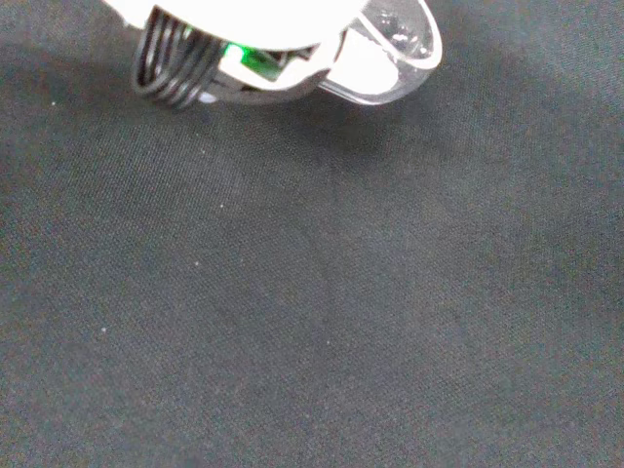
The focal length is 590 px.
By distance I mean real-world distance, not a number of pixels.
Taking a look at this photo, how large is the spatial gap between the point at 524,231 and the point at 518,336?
2.8cm

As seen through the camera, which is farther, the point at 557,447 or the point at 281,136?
the point at 281,136

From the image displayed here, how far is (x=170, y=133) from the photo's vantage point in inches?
5.85

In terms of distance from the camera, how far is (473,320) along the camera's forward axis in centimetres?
14.0

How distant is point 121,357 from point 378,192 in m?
0.072

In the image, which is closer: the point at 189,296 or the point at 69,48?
the point at 189,296

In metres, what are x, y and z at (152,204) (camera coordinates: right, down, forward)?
(-0.038, -0.007, 0.140)

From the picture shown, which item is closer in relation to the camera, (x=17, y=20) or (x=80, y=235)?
(x=80, y=235)

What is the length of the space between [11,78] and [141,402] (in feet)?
0.286

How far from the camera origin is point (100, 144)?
5.70 inches

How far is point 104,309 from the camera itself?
0.129 meters

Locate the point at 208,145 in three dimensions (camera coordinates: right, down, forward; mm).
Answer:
(-27, -22, 149)

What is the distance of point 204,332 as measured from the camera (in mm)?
129

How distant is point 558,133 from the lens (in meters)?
0.166

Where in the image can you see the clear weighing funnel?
[394, 49]

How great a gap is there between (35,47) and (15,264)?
60 mm

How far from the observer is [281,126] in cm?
15.4

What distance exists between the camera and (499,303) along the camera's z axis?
0.467 feet
